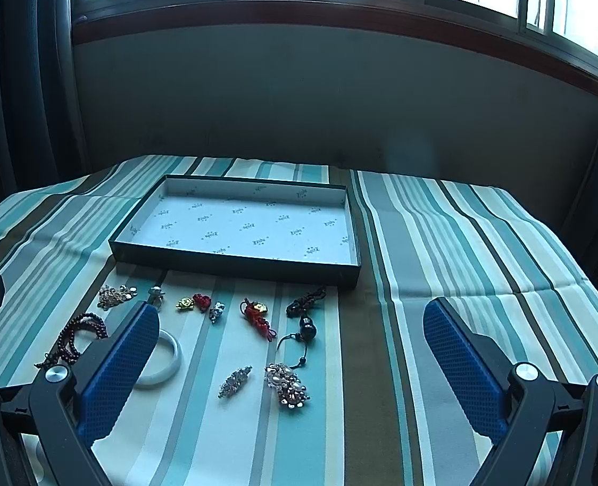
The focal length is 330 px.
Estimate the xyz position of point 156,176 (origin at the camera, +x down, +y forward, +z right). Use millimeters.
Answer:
(-141, 655, -314)

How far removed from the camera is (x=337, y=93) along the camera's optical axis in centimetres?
85.6

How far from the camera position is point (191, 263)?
1.297 ft

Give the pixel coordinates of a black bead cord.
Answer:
[306, 318]

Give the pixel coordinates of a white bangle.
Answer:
(175, 363)

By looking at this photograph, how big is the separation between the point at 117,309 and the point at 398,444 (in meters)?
0.334

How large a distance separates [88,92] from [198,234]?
2.704 ft

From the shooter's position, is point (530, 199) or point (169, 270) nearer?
point (169, 270)

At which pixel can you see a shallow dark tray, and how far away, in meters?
(233, 268), 0.395 meters

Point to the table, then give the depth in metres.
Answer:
[472,282], 0.414 metres

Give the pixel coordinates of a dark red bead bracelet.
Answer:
(76, 338)

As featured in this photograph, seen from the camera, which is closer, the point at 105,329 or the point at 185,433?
the point at 185,433

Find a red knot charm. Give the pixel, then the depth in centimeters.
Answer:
[257, 313], 35.0 centimeters

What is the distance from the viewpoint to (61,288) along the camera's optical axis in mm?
350

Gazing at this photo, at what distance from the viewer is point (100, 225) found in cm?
47.1

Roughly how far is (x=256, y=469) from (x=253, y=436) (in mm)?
33

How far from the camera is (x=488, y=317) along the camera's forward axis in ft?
1.173

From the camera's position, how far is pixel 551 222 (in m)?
1.088

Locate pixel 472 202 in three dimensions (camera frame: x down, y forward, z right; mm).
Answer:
(-84, 651, 389)

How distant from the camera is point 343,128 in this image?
919mm

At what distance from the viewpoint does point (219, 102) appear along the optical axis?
2.880ft

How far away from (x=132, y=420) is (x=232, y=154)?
2.827 ft

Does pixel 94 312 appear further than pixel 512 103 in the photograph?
No
